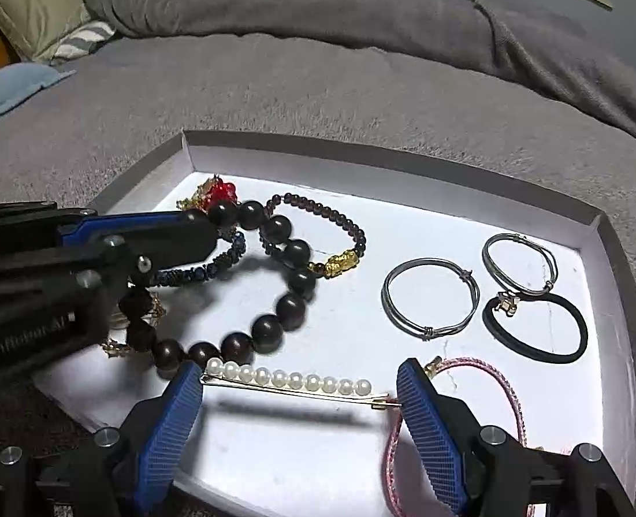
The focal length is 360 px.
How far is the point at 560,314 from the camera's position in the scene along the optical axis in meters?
0.15

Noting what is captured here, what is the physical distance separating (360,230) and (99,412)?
0.16 meters

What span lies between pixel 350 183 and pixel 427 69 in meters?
0.35

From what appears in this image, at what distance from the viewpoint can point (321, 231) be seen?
20.0cm

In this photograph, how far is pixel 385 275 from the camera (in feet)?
0.58

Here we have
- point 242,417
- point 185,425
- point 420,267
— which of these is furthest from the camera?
point 420,267

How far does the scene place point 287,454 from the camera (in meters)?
0.12

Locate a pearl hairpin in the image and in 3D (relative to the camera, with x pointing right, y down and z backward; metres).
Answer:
(290, 380), at (-0.009, 0.040, -0.112)

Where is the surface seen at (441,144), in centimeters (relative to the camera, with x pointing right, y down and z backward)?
(10.4, -9.6, -27.7)

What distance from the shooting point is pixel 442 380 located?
5.29 inches

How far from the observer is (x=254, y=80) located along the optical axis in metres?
0.40

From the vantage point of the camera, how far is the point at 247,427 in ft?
0.40

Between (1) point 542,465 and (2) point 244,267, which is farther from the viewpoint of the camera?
(2) point 244,267

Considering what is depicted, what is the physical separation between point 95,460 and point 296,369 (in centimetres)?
9.3

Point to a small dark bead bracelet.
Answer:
(330, 215)

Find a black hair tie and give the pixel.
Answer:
(535, 328)

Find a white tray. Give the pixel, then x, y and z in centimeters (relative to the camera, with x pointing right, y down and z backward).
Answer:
(388, 155), at (4.2, -6.1, -20.0)

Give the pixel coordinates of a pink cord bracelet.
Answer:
(504, 383)

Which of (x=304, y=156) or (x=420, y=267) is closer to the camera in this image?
(x=420, y=267)

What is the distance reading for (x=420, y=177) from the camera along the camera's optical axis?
20.1 centimetres

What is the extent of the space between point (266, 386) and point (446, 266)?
114mm

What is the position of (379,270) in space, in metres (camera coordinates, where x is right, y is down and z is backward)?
(0.031, 0.006, -0.179)
